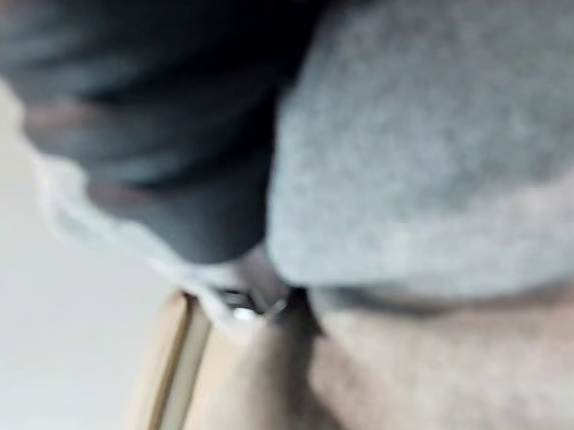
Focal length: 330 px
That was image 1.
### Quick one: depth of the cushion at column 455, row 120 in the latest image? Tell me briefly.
About 0.052 meters.

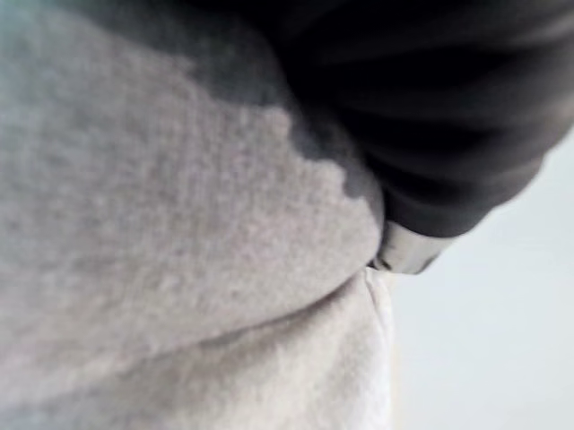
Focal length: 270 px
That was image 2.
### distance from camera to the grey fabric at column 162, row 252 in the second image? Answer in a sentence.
It's 0.054 meters away.

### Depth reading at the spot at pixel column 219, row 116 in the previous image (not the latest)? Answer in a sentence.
It's roughly 0.059 meters from the lens.

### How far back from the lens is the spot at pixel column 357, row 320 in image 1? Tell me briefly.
Maybe 0.072 meters.

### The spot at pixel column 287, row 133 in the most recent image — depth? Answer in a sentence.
The camera is 0.059 meters from the spot at pixel column 287, row 133 in the most recent image.

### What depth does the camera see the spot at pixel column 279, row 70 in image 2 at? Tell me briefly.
Looks like 0.057 meters.

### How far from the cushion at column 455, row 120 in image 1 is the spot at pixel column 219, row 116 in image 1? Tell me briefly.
Around 0.039 meters.

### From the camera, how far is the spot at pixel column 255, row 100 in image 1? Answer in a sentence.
It's 0.061 meters away.

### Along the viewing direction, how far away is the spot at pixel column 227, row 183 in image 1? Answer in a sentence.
That's 0.065 meters.

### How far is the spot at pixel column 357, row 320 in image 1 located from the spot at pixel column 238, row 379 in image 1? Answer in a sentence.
It's about 0.032 meters.

